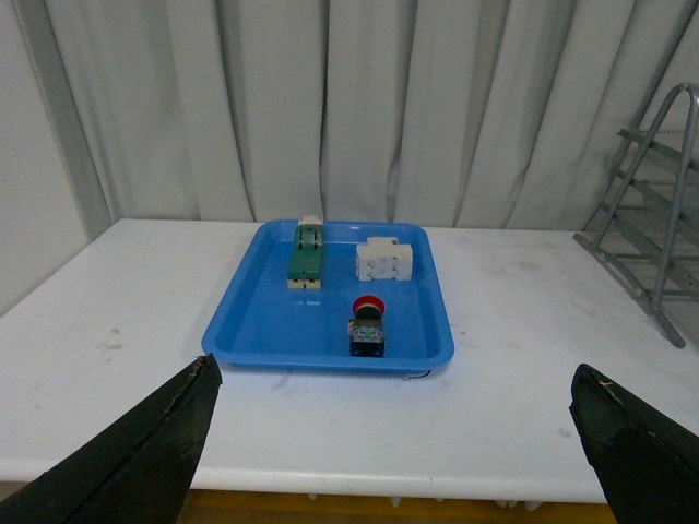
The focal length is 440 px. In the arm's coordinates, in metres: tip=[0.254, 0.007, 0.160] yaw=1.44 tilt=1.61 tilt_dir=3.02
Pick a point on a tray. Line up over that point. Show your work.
Tray: pixel (274, 317)
Where the gripper would land: below the image
Offset right in the image ≈ -0.096 m
Offset up in the image ≈ 0.368 m
Image right, in the arm's axes = (cos(yaw), sin(yaw)) = (cos(1.44), sin(1.44)) = (0.130, 0.991)
Image up, in the arm's axes = (-sin(yaw), cos(yaw)) = (-0.991, 0.130)
Move = offset right · image right + offset up · image up = -0.096 · (0.130, 0.991) + 0.368 · (-0.991, 0.130) = (-0.377, -0.047) m
Target = tip + move = (0.254, 0.007) + (-0.377, -0.047) = (-0.123, -0.040) m
Distance to move = √((-0.377)² + (-0.047)²) = 0.380 m
Lined up already (within 0.02 m)? 0.380 ≥ 0.02, so no
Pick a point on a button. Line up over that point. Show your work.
Button: pixel (368, 323)
Where the gripper would land: below the image
Offset right in the image ≈ 0.017 m
Offset up in the image ≈ 0.316 m
Image right, in the arm's axes = (cos(yaw), sin(yaw)) = (cos(1.44), sin(1.44)) = (0.130, 0.991)
Image up, in the arm's axes = (-sin(yaw), cos(yaw)) = (-0.991, 0.130)
Move = offset right · image right + offset up · image up = 0.017 · (0.130, 0.991) + 0.316 · (-0.991, 0.130) = (-0.311, 0.058) m
Target = tip + move = (0.254, 0.007) + (-0.311, 0.058) = (-0.057, 0.065) m
Distance to move = √((-0.311)² + 0.058²) = 0.316 m
Lined up already (within 0.02 m)? 0.316 ≥ 0.02, so no
